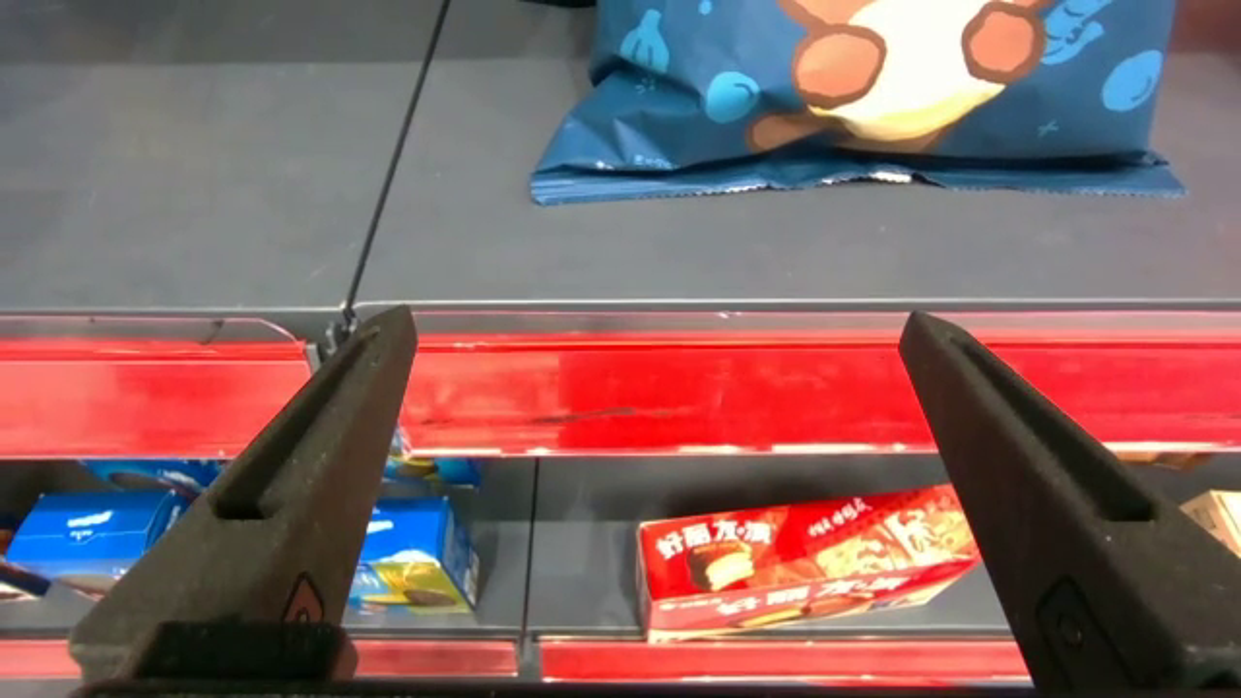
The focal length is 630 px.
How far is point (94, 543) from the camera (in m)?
0.434
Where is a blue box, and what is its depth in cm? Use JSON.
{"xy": [84, 536], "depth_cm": 43.6}
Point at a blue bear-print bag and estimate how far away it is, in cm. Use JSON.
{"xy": [761, 94], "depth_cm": 17.3}
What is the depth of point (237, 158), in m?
0.227
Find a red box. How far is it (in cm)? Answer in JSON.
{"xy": [751, 569], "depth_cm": 43.3}
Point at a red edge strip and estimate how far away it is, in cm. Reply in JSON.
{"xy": [838, 662], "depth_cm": 50.2}
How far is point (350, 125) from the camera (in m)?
0.238
